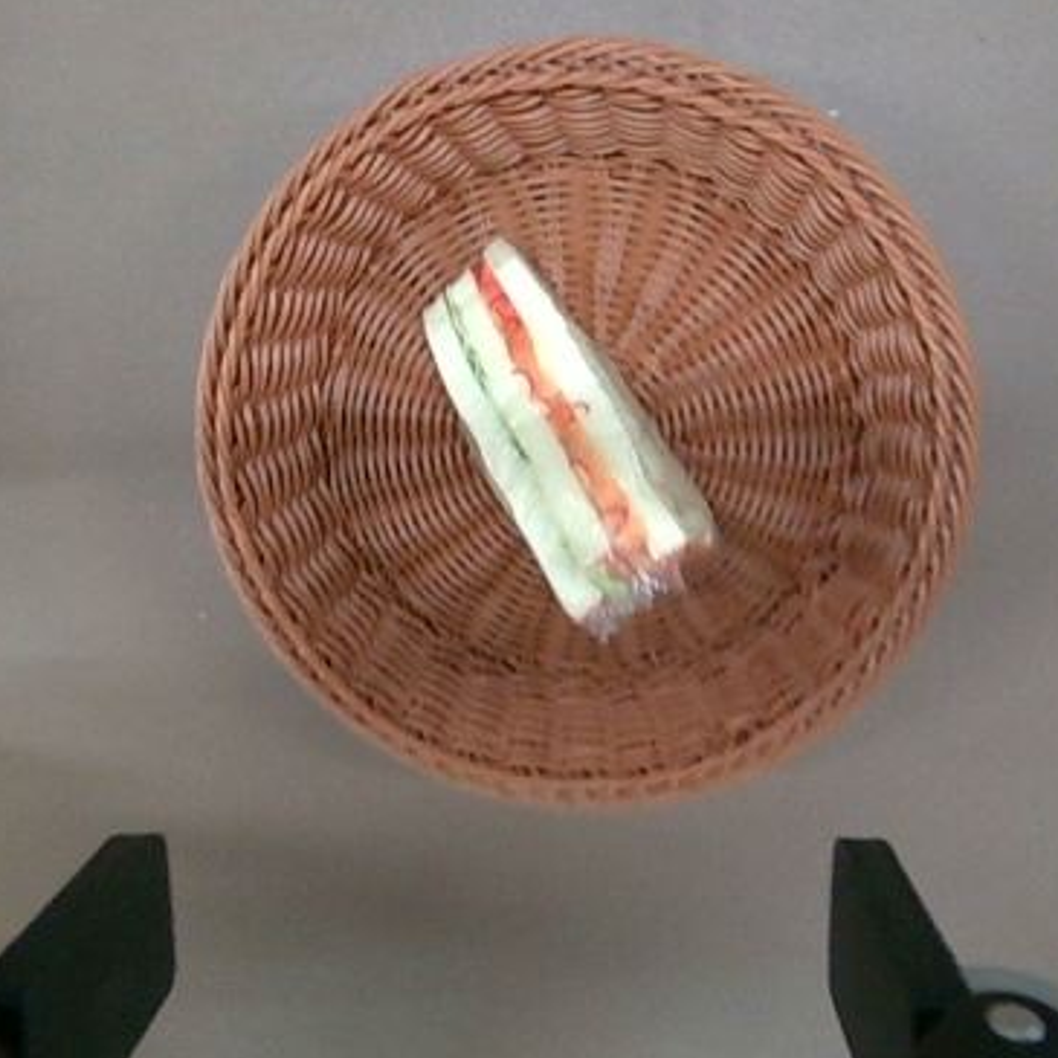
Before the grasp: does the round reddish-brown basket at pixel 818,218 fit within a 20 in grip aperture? yes
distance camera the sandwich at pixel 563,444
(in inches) 14.8 in from the camera.
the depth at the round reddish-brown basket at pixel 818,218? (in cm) About 41.6 cm from the camera.
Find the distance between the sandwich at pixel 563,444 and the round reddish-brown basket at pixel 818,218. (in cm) That's roughly 13.2 cm.
